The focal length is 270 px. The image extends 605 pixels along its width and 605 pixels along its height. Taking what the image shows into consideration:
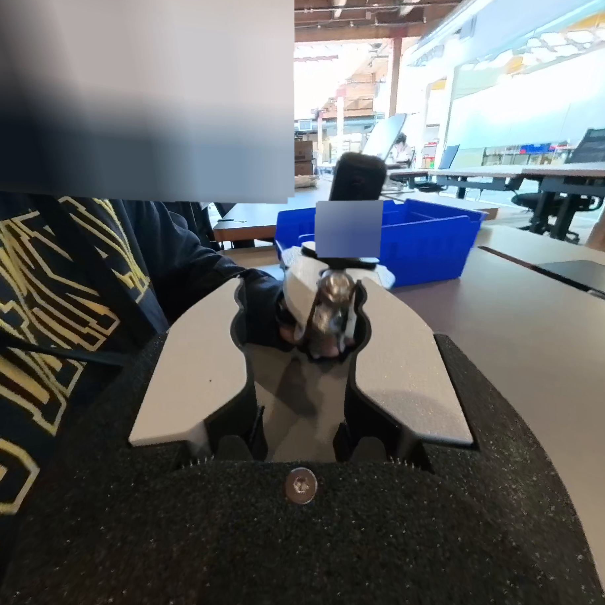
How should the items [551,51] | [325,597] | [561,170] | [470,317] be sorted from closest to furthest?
[325,597]
[470,317]
[561,170]
[551,51]

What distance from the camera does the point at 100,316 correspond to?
181 mm

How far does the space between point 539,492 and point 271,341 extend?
0.267 meters

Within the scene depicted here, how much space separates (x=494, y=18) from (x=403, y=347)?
21.650 feet

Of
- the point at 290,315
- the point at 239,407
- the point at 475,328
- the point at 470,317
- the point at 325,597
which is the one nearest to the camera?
the point at 325,597

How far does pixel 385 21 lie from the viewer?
15.313ft

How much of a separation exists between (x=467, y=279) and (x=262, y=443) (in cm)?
40.7

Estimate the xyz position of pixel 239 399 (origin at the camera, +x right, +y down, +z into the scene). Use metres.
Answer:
(-0.016, 0.025, 0.068)

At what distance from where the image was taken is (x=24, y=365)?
0.126 m

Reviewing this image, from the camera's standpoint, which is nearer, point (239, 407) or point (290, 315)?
point (239, 407)

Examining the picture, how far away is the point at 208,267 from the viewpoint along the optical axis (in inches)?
13.71

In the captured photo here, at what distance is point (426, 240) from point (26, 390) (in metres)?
0.422

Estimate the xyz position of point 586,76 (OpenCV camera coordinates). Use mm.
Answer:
(3521, -2803, 3316)

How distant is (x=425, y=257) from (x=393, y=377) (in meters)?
0.375

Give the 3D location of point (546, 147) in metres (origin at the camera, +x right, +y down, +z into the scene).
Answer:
(3.470, -2.208, 3.805)

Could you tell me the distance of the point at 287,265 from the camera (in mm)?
195

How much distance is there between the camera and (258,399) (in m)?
0.242

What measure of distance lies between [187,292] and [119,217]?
4.78 inches

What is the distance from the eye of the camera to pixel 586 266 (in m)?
0.448

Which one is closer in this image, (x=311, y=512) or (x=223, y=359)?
(x=311, y=512)

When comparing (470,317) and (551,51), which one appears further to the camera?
(551,51)

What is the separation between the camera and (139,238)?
304mm

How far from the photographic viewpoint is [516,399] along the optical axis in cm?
22.5
